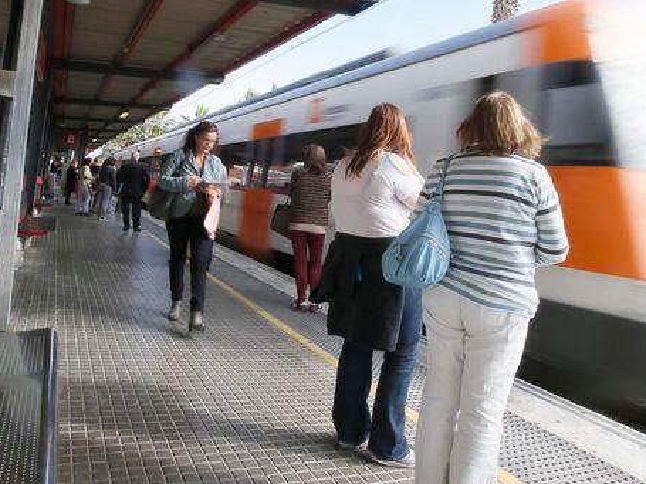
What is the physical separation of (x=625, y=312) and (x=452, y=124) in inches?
99.7

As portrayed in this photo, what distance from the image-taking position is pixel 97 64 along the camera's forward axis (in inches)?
472

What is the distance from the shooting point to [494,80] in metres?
5.58

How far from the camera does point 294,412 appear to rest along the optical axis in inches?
138

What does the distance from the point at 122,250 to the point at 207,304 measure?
3.67m

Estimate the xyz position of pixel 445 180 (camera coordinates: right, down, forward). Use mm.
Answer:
(468, -239, 2455)

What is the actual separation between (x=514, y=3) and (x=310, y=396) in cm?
1260

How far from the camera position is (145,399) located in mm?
3377

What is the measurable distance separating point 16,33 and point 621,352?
5.49m

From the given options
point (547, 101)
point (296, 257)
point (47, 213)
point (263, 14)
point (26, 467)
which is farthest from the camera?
point (47, 213)

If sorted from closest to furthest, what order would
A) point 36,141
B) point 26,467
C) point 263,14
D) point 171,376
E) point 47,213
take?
point 26,467, point 171,376, point 263,14, point 36,141, point 47,213

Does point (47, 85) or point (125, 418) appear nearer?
point (125, 418)

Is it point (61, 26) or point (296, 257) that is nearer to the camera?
point (296, 257)

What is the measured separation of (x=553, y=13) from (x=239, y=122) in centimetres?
791

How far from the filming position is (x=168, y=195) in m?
4.64

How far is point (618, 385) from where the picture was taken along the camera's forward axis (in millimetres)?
5215

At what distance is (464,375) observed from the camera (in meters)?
2.35

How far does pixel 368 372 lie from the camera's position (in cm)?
298

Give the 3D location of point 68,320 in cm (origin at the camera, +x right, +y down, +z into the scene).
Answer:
(-204, 63, 477)

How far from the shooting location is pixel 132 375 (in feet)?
12.2

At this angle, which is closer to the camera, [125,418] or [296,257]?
[125,418]

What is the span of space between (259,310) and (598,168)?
314cm

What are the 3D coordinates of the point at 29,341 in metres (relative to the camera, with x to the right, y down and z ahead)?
(-1.80, 0.61, 3.62)
